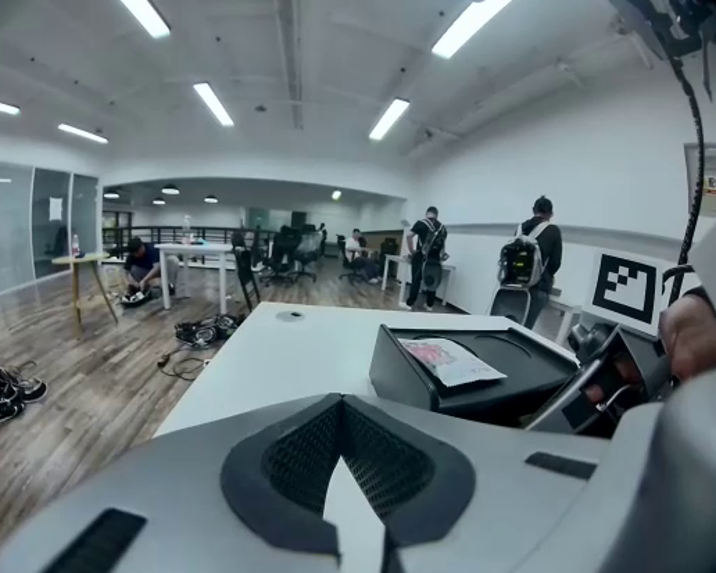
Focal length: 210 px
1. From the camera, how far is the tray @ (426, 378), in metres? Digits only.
0.157
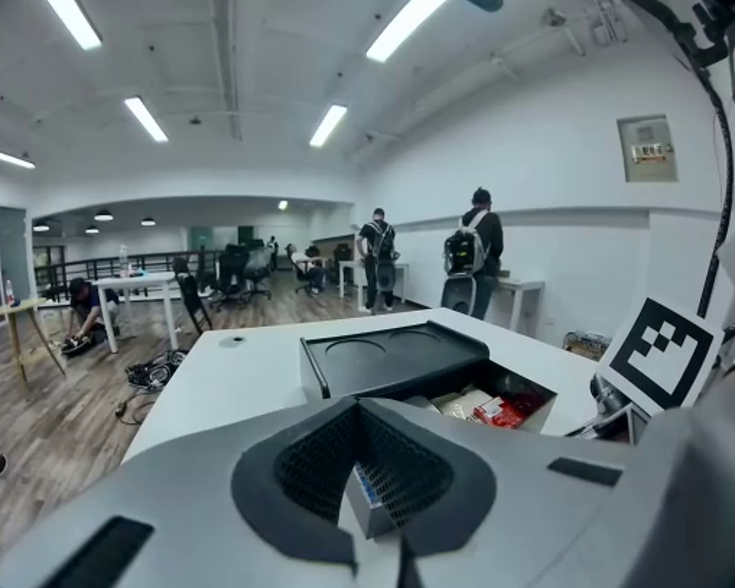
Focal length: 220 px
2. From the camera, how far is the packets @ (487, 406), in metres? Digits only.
0.241
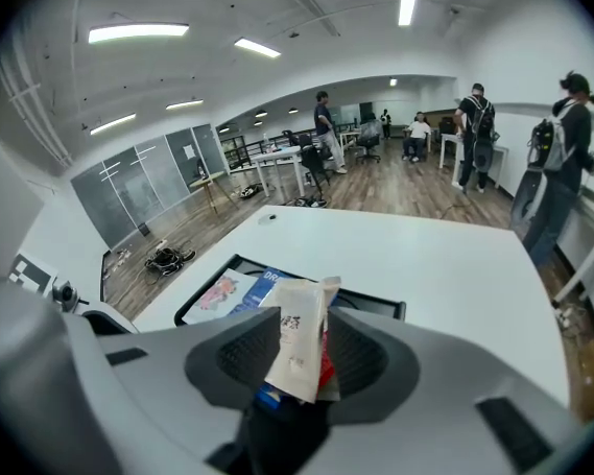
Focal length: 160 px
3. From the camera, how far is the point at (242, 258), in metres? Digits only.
0.248
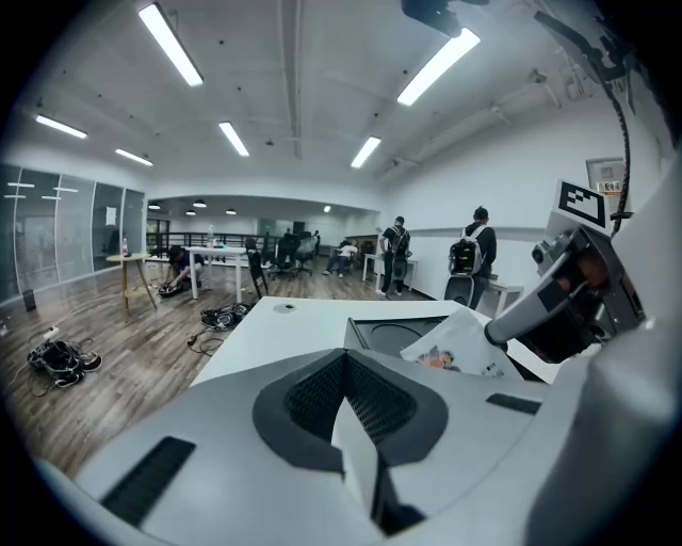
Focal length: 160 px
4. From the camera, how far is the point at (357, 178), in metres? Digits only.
4.120
